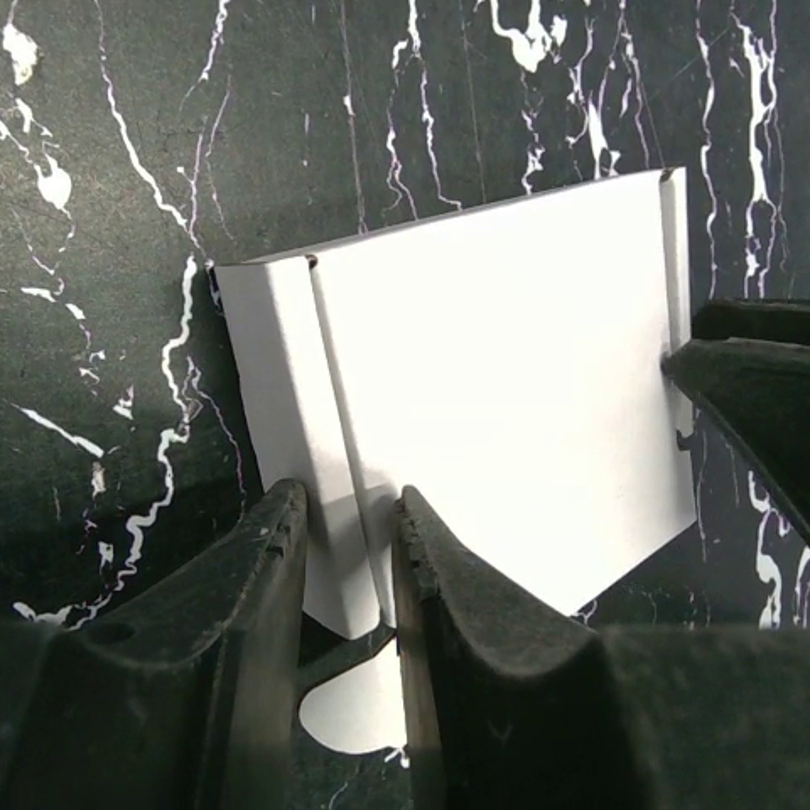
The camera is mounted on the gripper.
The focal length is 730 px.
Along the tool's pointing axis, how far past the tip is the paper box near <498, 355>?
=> 0.03 metres or so.
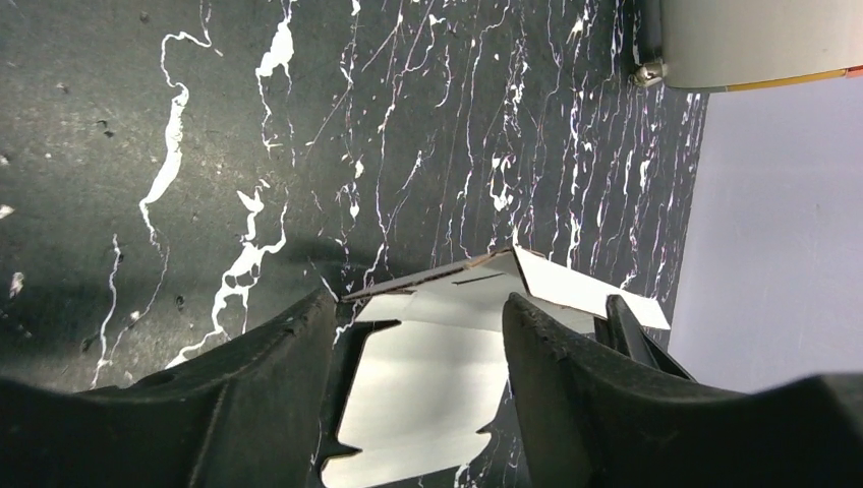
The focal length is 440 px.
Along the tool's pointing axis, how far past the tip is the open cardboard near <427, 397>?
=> 0.03 metres or so.
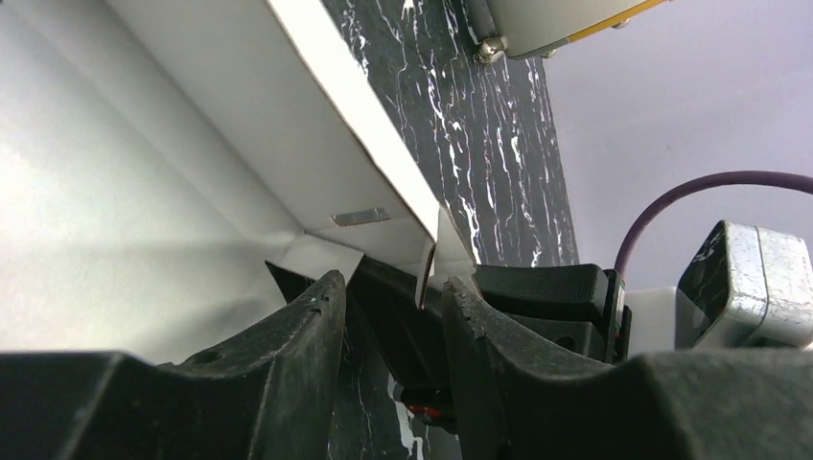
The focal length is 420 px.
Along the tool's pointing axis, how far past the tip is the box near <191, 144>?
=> 0.05 metres or so.
